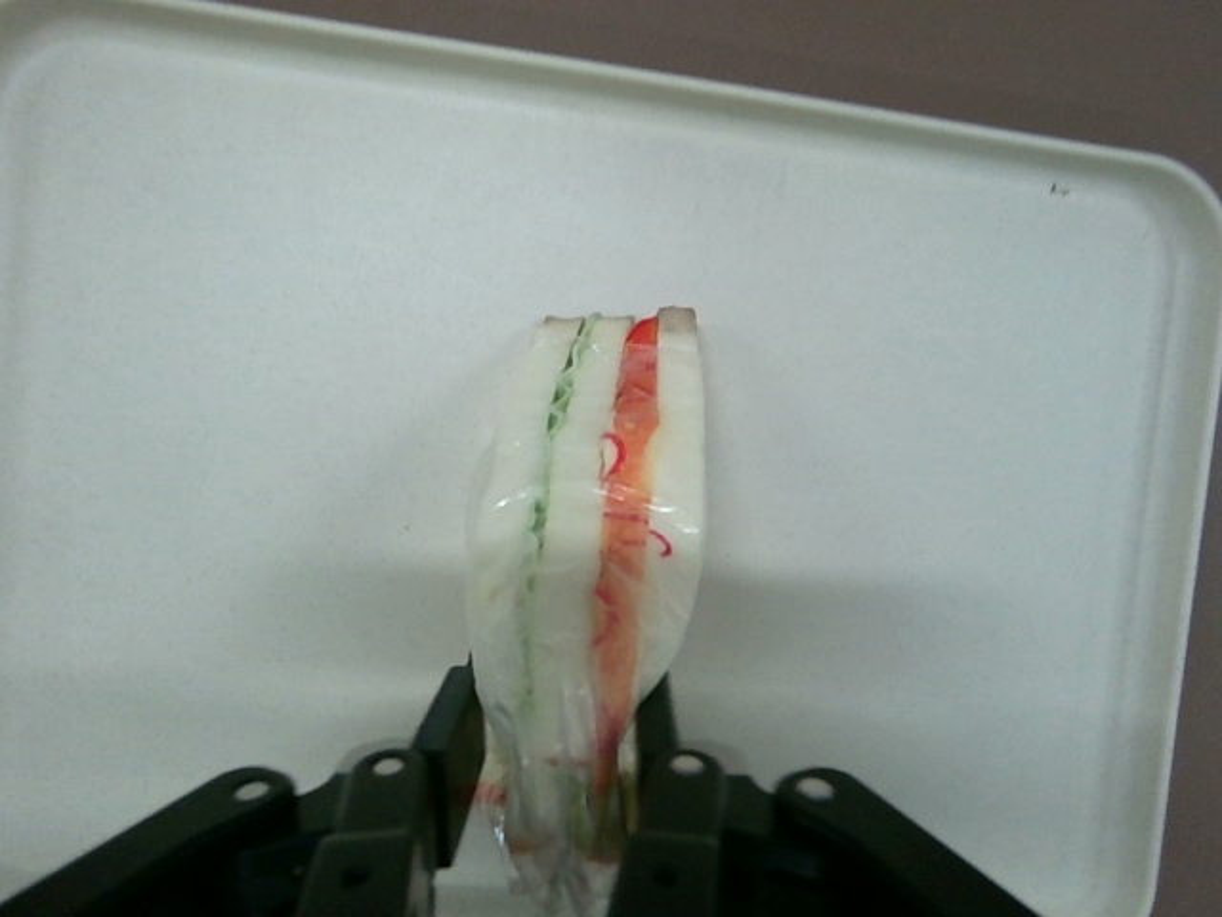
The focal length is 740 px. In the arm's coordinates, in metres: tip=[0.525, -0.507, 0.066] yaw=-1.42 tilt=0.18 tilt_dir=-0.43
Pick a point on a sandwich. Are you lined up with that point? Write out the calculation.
Sandwich: at (587, 575)
Spot straight below the gripper: (561, 705)
Error right in the picture ≈ 0.004 m
Error up in the picture ≈ 0.034 m
Picture right, in the arm's axes = (cos(yaw), sin(yaw)) = (cos(-1.42), sin(-1.42)) = (0.150, -0.989)
Picture up, in the arm's axes = (-sin(yaw), cos(yaw)) = (0.989, 0.150)
Move = error right * picture right + error up * picture up = 0.004 * (0.150, -0.989) + 0.034 * (0.989, 0.150) = (0.034, 0.001) m
Target = tip + move = (0.525, -0.507) + (0.034, 0.001) = (0.559, -0.506) m
Length of the move = sqrt(0.034^2 + 0.001^2) = 0.034 m
Lined up (within 0.02 m)? 0.034 >= 0.02, so no
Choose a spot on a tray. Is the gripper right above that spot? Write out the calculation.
Tray: at (230, 383)
Spot straight below the gripper: (561, 705)
Error right in the picture ≈ -0.092 m
Error up in the picture ≈ 0.078 m
Picture right, in the arm's axes = (cos(yaw), sin(yaw)) = (cos(-1.42), sin(-1.42)) = (0.150, -0.989)
Picture up, in the arm's axes = (-sin(yaw), cos(yaw)) = (0.989, 0.150)
Move = error right * picture right + error up * picture up = -0.092 * (0.150, -0.989) + 0.078 * (0.989, 0.150) = (0.063, 0.103) m
Target = tip + move = (0.525, -0.507) + (0.063, 0.103) = (0.588, -0.404) m
Length of the move = sqrt(0.063^2 + 0.103^2) = 0.121 m
Lined up (within 0.02 m)? 0.121 >= 0.02, so no
